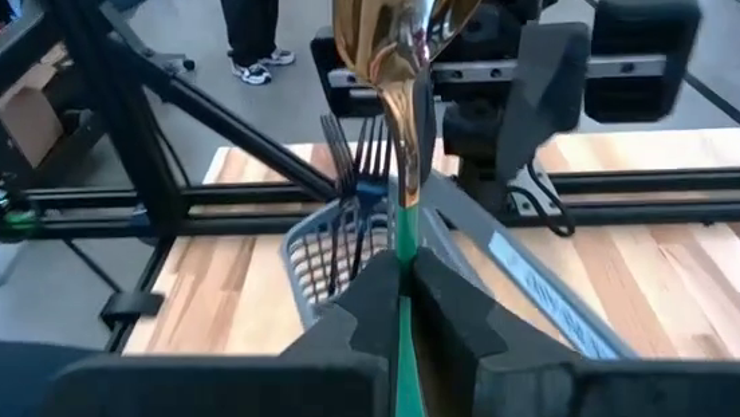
Does this frame include the table?
Yep.

Where in the image can you see a green-handled gold spoon?
[405, 8]

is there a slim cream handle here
Nope.

